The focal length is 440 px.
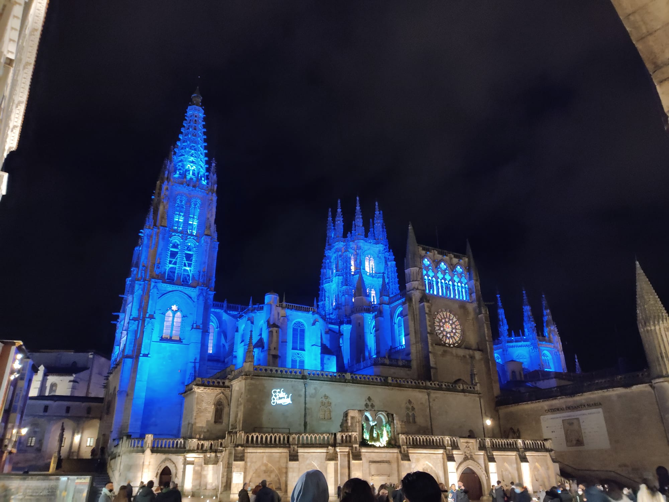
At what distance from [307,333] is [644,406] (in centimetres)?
2818

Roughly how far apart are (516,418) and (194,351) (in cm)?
2784

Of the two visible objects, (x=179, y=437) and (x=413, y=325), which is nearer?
(x=179, y=437)

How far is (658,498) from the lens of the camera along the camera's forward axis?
10.4m

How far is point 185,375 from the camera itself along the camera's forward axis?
38.5 meters

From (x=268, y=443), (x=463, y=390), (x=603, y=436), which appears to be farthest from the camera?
(x=463, y=390)

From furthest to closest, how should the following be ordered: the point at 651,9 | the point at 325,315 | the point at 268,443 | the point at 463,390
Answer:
the point at 325,315 → the point at 463,390 → the point at 268,443 → the point at 651,9

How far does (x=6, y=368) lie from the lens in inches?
671

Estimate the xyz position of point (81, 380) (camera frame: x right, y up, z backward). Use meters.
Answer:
(-31.10, -15.87, -54.19)

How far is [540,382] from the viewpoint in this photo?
4731 cm

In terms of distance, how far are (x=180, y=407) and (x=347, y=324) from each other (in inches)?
768

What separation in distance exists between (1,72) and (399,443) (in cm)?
2630

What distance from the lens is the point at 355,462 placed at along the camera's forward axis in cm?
2433

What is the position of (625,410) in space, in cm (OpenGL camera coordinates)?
(1868, -1020, -2833)

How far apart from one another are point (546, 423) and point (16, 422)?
38722 mm

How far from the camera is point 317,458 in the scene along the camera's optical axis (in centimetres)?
2430

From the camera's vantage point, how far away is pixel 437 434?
109 ft

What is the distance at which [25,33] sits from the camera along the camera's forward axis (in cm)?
571

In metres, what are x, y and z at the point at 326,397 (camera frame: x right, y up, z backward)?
(-0.52, -10.00, -30.25)

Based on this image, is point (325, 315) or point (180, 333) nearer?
point (180, 333)

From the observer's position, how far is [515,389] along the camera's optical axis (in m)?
45.5

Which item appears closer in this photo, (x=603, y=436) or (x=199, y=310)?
(x=603, y=436)

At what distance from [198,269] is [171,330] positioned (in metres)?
6.49
